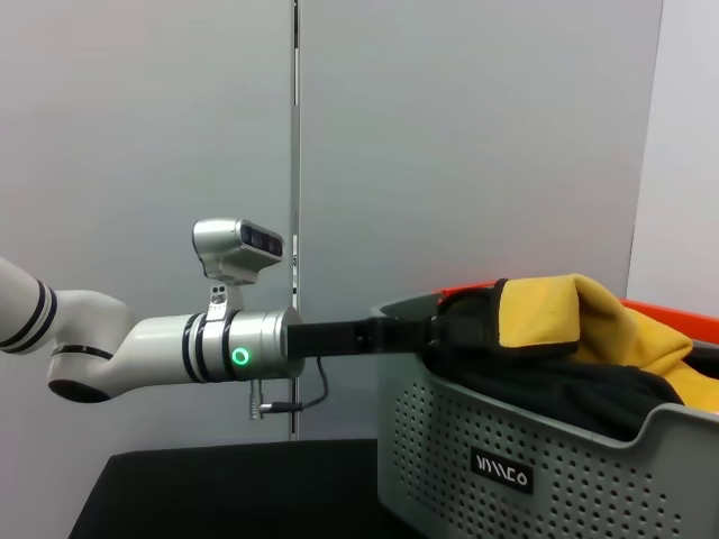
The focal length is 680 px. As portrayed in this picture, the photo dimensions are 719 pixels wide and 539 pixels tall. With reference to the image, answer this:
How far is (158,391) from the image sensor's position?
73.3cm

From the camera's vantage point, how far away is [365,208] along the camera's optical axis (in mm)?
740

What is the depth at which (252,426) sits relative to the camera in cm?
76.7

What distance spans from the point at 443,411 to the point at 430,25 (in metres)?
0.41

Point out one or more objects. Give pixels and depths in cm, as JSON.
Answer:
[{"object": "box", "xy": [539, 473], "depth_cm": 48.2}, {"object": "towel", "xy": [551, 316], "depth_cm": 51.8}]

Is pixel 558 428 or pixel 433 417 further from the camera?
pixel 433 417

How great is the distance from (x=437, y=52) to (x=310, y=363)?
1.204 ft

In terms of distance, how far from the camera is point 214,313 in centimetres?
48.3

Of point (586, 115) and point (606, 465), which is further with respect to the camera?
point (586, 115)

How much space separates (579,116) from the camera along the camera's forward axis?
0.79 m

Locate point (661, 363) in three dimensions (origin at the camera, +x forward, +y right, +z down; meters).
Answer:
(0.545, 0.233, 0.073)

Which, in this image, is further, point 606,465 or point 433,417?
point 433,417

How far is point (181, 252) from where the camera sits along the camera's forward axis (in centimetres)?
70.3

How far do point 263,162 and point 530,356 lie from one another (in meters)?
0.35

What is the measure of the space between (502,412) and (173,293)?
0.38m

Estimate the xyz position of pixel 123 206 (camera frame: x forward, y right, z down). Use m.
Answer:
(0.681, -0.243, -0.065)

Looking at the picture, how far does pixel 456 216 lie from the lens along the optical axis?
0.77 meters

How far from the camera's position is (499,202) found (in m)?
0.78
